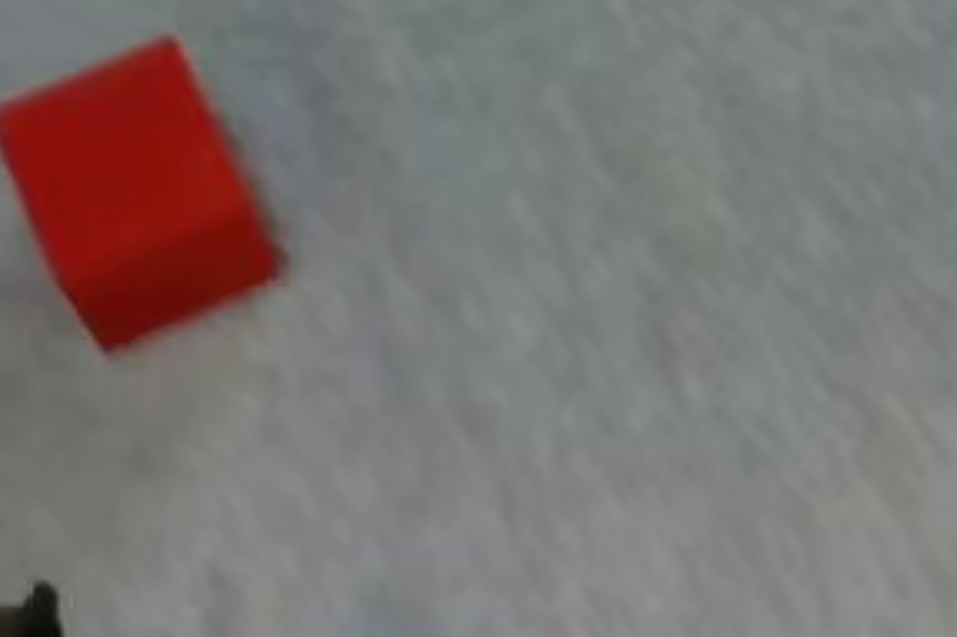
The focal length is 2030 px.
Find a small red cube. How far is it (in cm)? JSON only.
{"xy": [128, 178], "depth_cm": 38.2}
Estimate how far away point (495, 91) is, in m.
0.431
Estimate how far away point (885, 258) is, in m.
0.410
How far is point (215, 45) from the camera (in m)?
0.440
